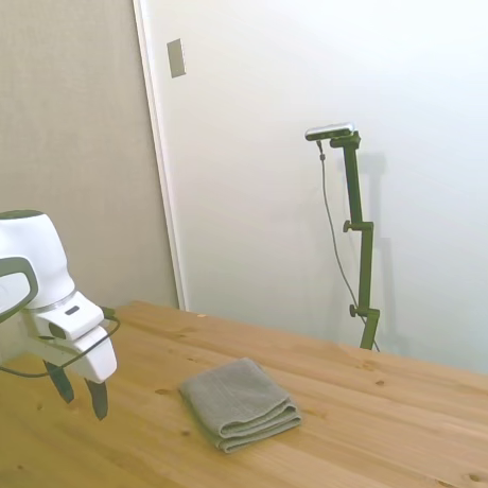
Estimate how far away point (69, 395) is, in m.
0.732
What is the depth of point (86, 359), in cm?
59.2
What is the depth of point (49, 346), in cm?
66.3
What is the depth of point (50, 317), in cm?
59.3
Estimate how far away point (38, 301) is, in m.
0.589
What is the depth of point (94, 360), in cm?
59.2
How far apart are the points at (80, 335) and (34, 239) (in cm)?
14.6
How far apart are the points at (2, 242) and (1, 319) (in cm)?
10.0
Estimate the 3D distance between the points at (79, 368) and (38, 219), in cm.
23.1
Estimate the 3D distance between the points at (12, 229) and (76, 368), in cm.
23.0
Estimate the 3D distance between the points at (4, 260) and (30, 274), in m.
0.036
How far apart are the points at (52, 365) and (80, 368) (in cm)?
10.1
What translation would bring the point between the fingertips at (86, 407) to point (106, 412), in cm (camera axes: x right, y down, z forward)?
4.0, -0.3, -2.8
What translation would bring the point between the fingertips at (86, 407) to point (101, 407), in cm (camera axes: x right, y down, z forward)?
3.5, -1.5, -4.2
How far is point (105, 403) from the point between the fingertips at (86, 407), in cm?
5.7
